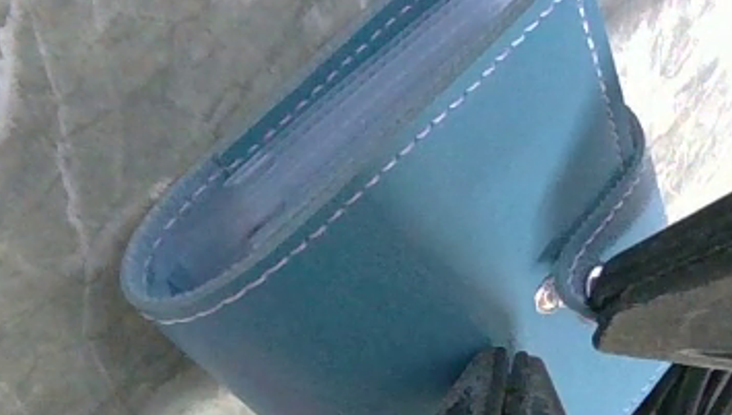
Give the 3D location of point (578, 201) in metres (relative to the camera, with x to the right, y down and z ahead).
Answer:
(0.035, -0.001, 0.142)

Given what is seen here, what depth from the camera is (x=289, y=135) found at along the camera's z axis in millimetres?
127

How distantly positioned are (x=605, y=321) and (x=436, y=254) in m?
0.029

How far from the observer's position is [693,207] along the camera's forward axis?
0.221 m

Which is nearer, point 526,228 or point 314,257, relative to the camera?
point 314,257

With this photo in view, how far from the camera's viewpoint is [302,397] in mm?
126

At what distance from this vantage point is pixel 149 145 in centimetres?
12.0

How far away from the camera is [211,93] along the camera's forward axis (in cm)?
12.3

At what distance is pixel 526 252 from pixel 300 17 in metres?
0.049

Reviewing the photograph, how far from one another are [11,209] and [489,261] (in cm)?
6.3

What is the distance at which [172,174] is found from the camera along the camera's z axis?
124 millimetres

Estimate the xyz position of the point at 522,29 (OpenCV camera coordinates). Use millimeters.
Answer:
(21, -23, 117)

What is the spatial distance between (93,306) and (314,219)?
34 millimetres

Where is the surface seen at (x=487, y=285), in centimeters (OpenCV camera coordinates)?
(1.9, 1.2, 13.6)

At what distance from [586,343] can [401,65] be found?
6.7 centimetres

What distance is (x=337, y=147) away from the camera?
0.122 m

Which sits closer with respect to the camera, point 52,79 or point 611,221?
point 52,79

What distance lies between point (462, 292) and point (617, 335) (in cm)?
2.5

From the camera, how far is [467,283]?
0.435 ft

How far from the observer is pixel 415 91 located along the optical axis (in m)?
0.122
